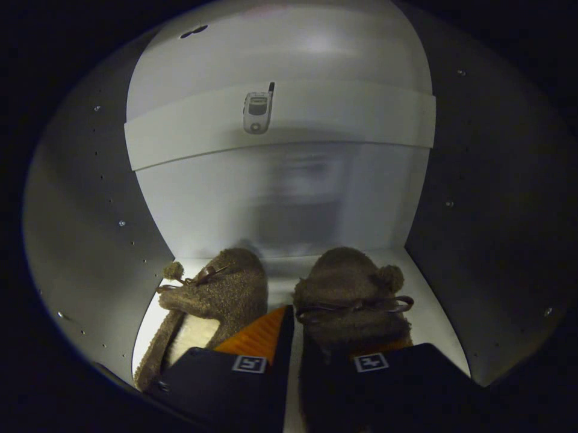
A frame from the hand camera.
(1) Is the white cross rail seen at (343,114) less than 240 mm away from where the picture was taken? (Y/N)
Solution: Y
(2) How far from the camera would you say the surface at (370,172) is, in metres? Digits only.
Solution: 0.180
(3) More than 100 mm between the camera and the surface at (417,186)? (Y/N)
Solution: Y
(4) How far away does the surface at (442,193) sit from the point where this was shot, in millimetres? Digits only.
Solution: 149
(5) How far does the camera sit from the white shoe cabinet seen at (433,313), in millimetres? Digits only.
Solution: 132
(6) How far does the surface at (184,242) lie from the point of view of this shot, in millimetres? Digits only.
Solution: 248
